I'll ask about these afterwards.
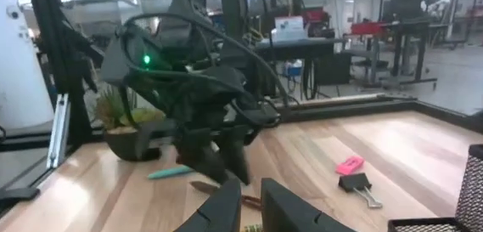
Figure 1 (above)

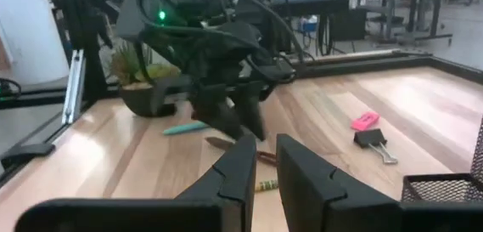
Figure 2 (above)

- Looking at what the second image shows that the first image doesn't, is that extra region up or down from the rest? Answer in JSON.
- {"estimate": "down"}
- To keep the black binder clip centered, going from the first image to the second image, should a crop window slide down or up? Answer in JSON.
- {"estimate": "up"}
